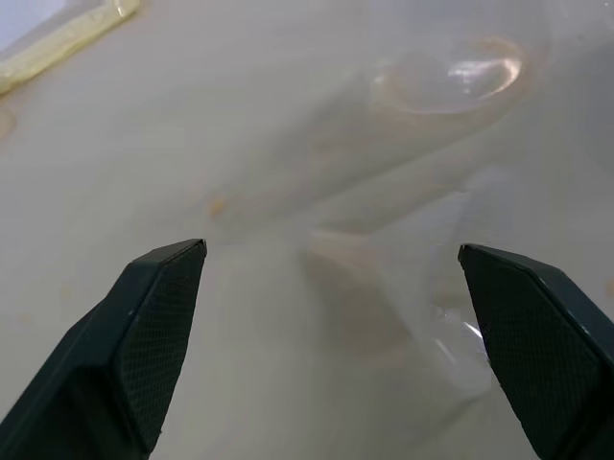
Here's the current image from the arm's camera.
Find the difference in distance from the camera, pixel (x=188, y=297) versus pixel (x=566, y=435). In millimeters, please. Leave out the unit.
25
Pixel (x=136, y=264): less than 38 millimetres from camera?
no
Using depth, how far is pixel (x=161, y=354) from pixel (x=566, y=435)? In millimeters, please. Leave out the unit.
72
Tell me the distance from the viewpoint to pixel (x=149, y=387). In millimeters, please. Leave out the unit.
66
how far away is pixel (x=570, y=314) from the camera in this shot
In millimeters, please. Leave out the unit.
63
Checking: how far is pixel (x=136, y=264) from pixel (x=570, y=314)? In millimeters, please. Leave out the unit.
79
